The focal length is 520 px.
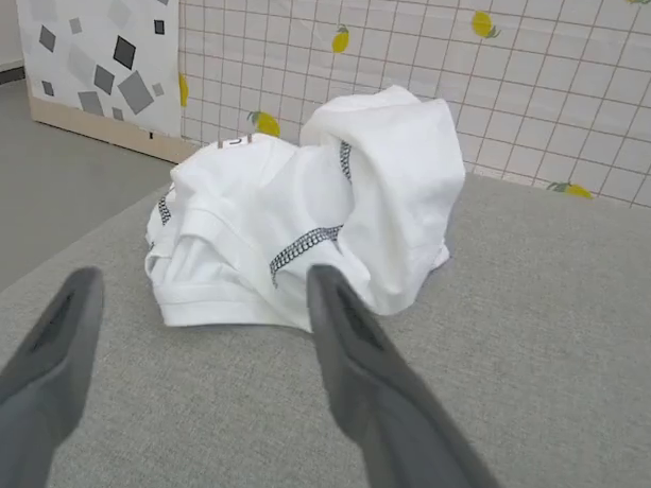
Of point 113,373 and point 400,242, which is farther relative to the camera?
point 400,242

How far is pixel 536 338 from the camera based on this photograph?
0.331 m

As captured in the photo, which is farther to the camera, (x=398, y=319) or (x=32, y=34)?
(x=32, y=34)

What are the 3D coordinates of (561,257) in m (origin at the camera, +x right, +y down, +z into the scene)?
(0.158, 0.009, 0.413)

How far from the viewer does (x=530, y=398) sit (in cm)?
29.2

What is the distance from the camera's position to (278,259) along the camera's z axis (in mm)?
290

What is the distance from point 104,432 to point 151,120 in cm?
119.2

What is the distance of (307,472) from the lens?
0.237m

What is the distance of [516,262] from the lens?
1.309 feet

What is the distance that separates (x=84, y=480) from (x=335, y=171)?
0.654ft

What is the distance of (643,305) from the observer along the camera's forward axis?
0.374 metres

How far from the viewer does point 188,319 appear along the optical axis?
290mm

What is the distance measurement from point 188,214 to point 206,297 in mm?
50

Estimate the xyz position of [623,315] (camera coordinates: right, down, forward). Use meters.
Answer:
(0.172, 0.043, 0.361)

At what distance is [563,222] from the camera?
0.466m

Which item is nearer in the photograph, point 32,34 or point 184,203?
point 184,203

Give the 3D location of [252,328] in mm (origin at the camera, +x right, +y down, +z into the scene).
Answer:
(-42, 49, 303)

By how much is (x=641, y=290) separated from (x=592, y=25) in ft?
2.203

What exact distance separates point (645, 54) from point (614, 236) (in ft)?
1.942

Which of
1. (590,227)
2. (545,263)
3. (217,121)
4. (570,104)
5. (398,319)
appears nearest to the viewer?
(398,319)

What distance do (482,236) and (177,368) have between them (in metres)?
0.256

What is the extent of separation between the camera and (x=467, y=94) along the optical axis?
3.356 ft

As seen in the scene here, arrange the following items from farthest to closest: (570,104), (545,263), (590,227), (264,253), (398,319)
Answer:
1. (570,104)
2. (590,227)
3. (545,263)
4. (398,319)
5. (264,253)
